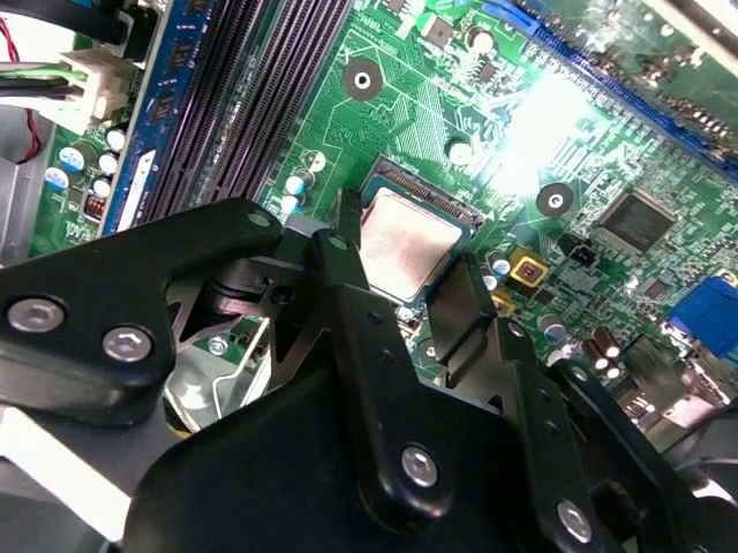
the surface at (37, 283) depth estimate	0.065 m
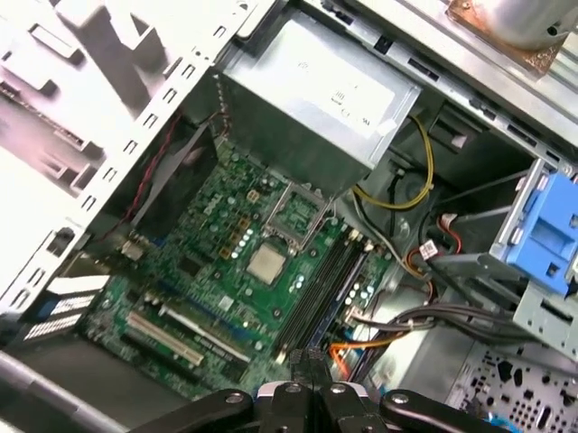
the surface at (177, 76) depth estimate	0.242 m
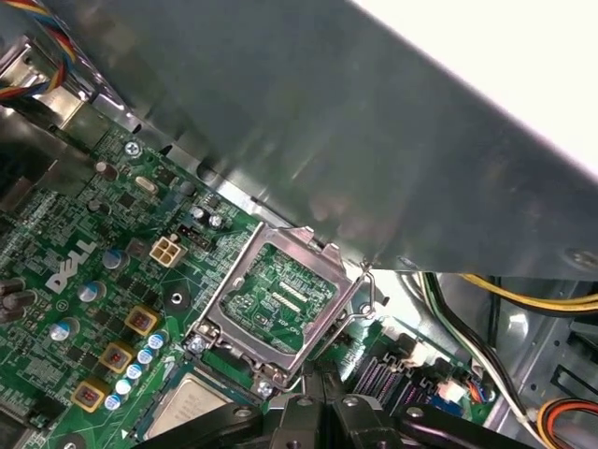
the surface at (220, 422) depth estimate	0.093 m
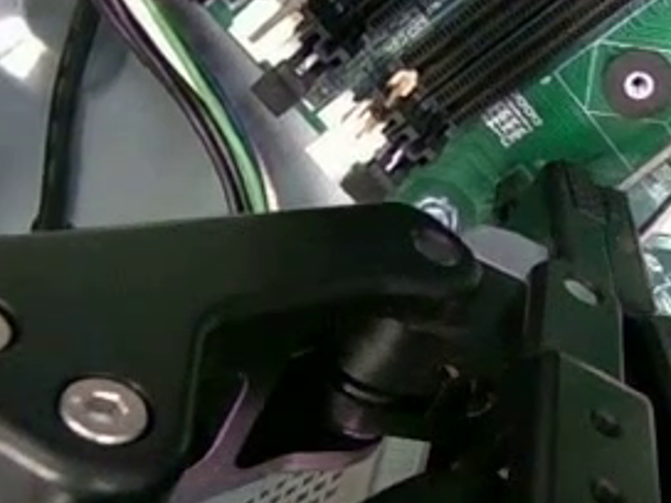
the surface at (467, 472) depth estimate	0.088 m
